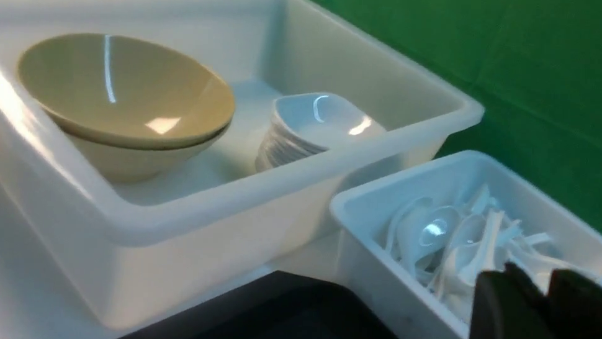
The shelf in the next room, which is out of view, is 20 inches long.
Q: The green backdrop at (535,54) from the point at (384,67), distance in inches? Round it. Digits only.
A: 8
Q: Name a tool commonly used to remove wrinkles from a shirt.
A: A clothes iron
Q: How far off is the green backdrop at (535,54) from whoever took this picture in inches? Round it. Digits only.
A: 26
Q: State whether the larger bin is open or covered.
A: The larger bin is open at the top.
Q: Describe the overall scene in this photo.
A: Two white plastic bins sit on a pale surface in front of a green backdrop. The larger bin holds stacked tan bowls and a stack of smaller white dishes, while the smaller bin holds a jumble of white spoons. Dark objects, probably parts of the gripper, show along the bottom edge.
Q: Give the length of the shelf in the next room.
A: 20 inches
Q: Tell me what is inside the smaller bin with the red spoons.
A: The spoons are white, not red.
